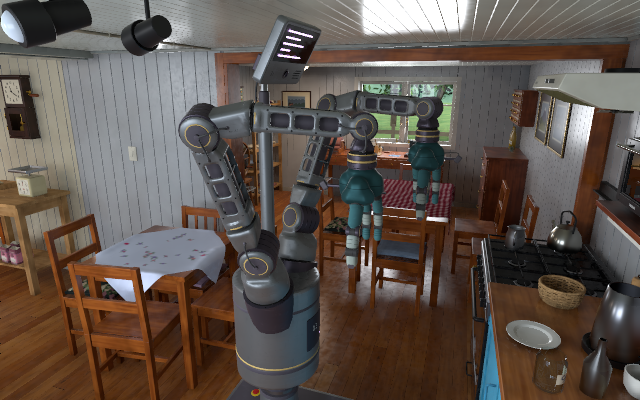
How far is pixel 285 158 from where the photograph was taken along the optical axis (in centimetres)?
682.4

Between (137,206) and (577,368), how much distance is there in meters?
3.311

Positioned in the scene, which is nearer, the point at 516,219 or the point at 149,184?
the point at 149,184

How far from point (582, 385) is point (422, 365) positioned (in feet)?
5.247

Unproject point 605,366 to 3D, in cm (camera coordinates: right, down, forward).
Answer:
(78.4, 45.7, 112.4)

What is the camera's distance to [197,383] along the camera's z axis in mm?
2479

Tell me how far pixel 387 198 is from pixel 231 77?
172.7 centimetres

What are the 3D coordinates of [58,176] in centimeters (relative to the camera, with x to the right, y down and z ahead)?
(-239.1, -21.5, 374.0)

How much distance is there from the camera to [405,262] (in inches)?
123.88

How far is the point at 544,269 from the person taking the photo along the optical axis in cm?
209.4

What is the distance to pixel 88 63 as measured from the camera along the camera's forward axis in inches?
130.26

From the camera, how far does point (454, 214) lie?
5.753 meters

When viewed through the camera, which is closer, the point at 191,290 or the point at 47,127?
the point at 191,290

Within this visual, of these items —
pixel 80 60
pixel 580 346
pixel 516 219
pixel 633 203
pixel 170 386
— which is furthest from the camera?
pixel 516 219

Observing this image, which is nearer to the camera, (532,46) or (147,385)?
(532,46)

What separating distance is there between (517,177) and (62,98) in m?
4.756

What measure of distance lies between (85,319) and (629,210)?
2505 millimetres

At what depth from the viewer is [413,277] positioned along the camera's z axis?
3.880 meters

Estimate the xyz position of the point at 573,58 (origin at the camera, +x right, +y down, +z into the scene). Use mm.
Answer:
(1385, -773, 2236)

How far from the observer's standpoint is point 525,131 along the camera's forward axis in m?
5.259

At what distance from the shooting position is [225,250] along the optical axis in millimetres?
2726

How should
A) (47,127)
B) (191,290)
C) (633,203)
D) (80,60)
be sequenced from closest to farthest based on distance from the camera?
1. (633,203)
2. (191,290)
3. (80,60)
4. (47,127)

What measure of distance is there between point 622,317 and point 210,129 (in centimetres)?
134.3
